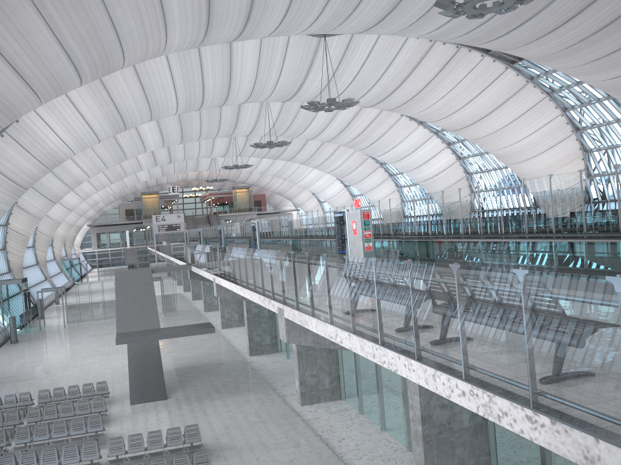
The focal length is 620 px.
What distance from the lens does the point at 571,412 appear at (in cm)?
424

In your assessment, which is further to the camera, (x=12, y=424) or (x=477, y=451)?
(x=12, y=424)

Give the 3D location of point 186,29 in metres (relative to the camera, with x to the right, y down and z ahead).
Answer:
(-5.66, -9.27, 28.05)

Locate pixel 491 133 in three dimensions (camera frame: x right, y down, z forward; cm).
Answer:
(1558, -858, 5336)

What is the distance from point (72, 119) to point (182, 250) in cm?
1408

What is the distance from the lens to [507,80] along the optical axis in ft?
157

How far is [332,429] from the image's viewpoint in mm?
19856

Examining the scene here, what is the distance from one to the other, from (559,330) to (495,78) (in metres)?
46.9

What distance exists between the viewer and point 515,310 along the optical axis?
4759 mm

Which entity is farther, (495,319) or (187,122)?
(187,122)

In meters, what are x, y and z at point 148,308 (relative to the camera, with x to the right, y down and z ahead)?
(-6.77, 3.18, 25.75)

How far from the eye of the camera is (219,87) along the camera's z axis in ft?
147

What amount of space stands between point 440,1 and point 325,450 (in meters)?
16.3

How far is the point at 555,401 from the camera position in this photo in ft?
14.4

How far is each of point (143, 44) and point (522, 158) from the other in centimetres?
3768

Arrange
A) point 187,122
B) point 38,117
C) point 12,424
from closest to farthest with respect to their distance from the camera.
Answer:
point 12,424
point 38,117
point 187,122

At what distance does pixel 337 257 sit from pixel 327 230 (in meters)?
20.4

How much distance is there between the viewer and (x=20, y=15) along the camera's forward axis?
73.4 feet

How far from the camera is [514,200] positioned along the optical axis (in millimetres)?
14999

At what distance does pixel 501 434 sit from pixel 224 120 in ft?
175

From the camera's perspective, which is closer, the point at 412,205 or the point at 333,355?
the point at 412,205

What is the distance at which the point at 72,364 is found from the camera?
109 feet

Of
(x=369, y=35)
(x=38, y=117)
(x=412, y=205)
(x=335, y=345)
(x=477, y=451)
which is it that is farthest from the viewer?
(x=369, y=35)
